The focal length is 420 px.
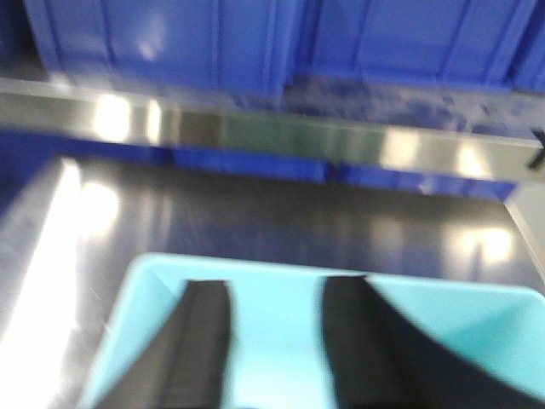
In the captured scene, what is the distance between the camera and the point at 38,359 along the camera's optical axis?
0.328 m

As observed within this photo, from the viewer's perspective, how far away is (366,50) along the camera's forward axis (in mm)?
557

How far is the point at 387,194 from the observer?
21.96 inches

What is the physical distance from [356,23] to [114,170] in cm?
35.0

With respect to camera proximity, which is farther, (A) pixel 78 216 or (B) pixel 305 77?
(B) pixel 305 77

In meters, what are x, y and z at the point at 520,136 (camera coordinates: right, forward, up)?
(0.314, 0.535, 0.067)

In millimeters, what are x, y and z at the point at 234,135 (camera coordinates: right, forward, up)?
(-42, 469, 60)

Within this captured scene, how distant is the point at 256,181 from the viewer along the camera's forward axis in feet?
1.815

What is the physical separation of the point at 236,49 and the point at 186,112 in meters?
0.090

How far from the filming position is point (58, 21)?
18.36 inches

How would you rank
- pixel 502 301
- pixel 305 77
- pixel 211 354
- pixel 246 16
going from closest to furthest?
pixel 211 354, pixel 502 301, pixel 246 16, pixel 305 77

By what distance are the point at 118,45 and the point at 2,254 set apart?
25.4 centimetres

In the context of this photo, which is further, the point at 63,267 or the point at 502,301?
the point at 63,267

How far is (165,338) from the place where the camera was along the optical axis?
8.3 centimetres

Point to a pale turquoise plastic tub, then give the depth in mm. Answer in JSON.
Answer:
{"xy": [129, 342], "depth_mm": 287}

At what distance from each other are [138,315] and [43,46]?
0.355 metres

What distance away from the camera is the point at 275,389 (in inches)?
13.83

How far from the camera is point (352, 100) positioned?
512 millimetres
